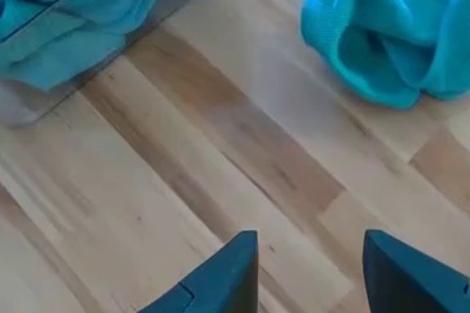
If a hook dragged the teal cloth at <427, 17> horizontally until it lined up with the picture's centre, would it move right or left?

left

For the teal cloth at <427, 17> to be kept by the crop, which half of the frame should be trimmed off, right or left?

left

